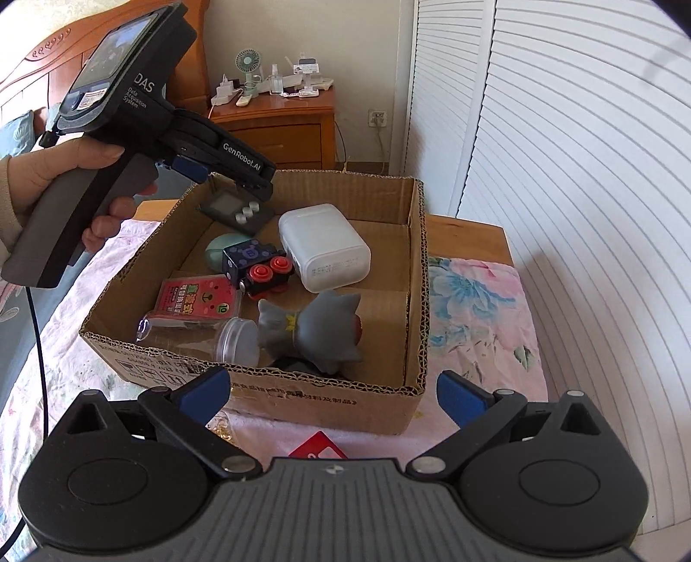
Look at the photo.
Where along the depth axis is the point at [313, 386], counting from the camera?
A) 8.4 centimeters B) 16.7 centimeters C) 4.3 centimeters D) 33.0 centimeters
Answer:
B)
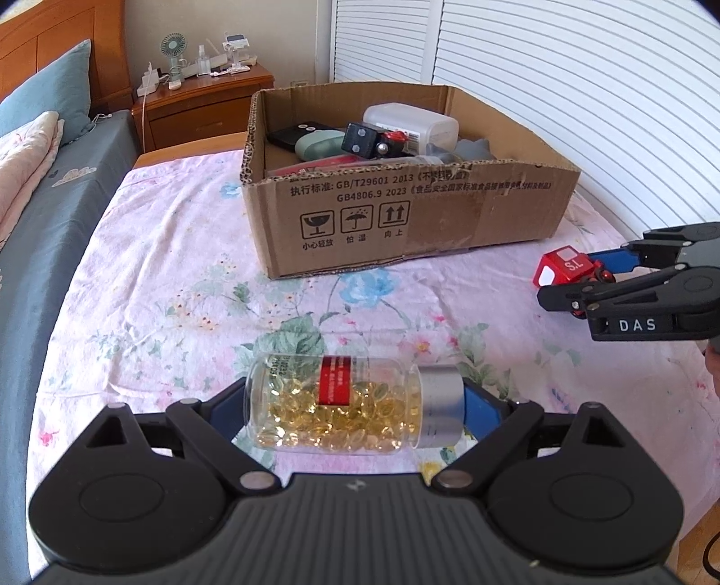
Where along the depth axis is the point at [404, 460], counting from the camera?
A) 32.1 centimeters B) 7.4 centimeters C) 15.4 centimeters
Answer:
C)
